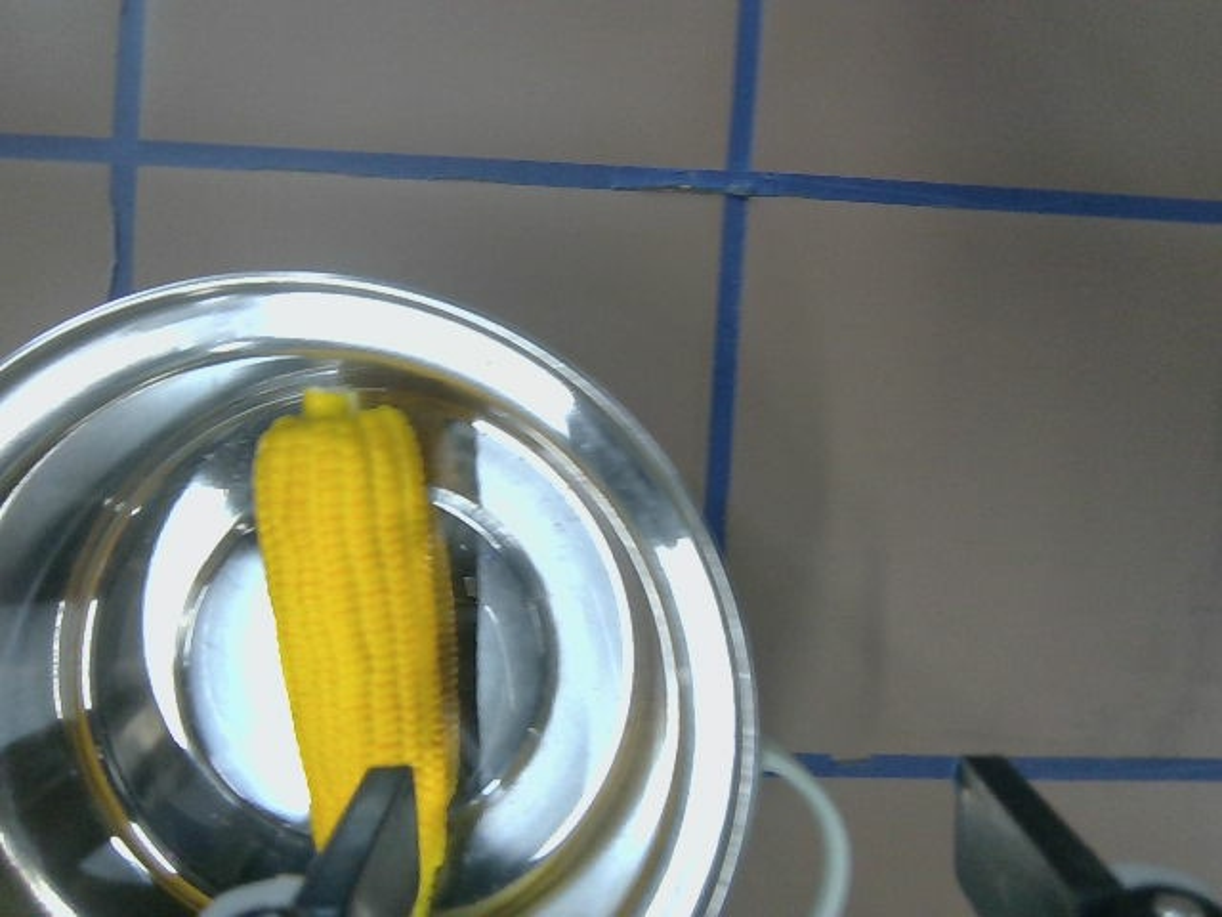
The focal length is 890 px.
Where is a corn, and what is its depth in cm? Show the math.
Pixel: (350, 543)
Endpoints: (284, 667), (453, 637)
Apparent span = sqrt((453 - 284)^2 + (667 - 637)^2) = 172 px
Actual span: about 5.5 cm
Distance = focal length * actual span / apparent span = 890 * 5.5 / 172 = 28.5 cm
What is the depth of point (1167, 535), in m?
0.370
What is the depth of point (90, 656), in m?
0.309
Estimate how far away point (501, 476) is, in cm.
32.3
